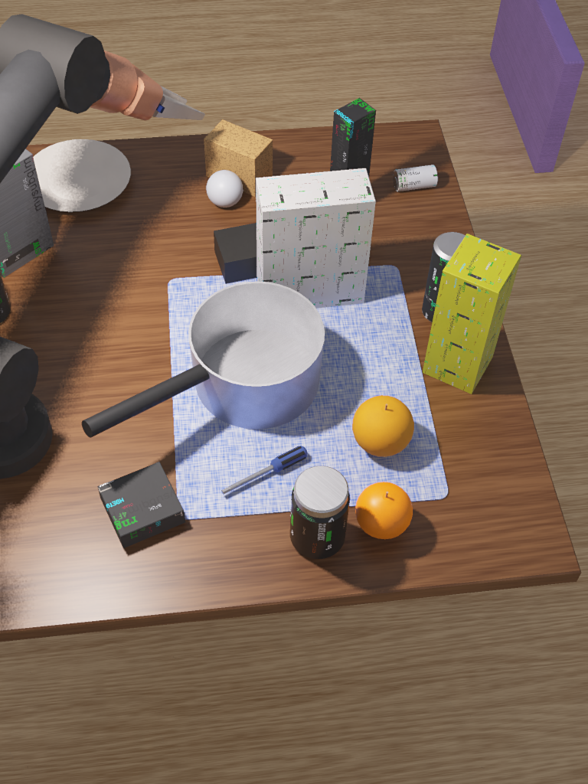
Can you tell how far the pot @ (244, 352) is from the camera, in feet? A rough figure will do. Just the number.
5
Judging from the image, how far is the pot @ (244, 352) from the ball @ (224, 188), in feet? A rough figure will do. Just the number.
1
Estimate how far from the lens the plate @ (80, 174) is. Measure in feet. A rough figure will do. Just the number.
5
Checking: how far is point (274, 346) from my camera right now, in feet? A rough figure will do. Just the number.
5
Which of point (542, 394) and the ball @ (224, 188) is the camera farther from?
point (542, 394)
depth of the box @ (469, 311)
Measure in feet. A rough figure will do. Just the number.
4
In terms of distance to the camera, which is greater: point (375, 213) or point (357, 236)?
point (375, 213)
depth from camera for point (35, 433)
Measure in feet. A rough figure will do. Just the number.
4
